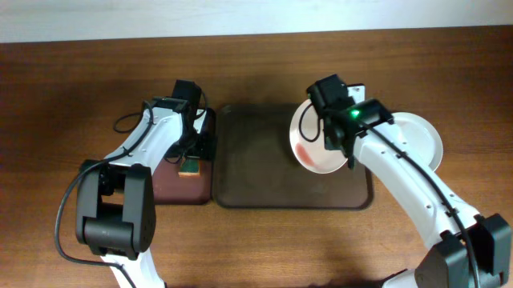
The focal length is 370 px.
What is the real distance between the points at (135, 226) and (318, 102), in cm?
35.8
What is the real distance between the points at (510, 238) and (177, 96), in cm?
59.2
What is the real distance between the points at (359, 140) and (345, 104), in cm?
10.3
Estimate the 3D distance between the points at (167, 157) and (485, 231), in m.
0.64
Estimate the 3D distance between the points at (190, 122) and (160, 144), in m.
0.13
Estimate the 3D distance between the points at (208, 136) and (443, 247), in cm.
55.5
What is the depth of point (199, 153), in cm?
82.8
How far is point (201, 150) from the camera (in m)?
0.83
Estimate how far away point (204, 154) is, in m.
0.83
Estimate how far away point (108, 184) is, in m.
0.52
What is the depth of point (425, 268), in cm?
45.6
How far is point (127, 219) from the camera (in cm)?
48.5
